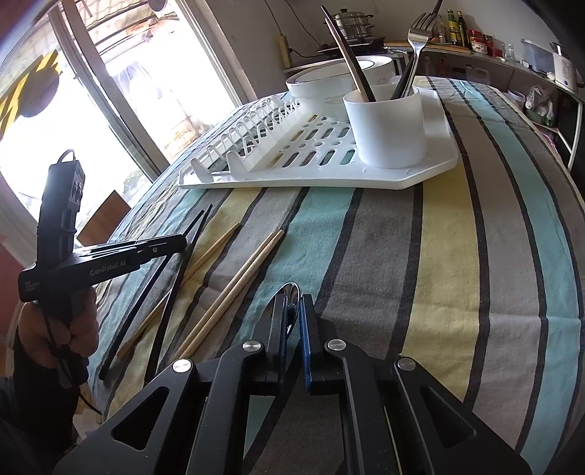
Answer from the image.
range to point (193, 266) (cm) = 19.6
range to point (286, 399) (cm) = 10.4
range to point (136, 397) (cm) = 4.5
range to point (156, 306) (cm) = 18.6
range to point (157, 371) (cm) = 13.9
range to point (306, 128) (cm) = 28.9
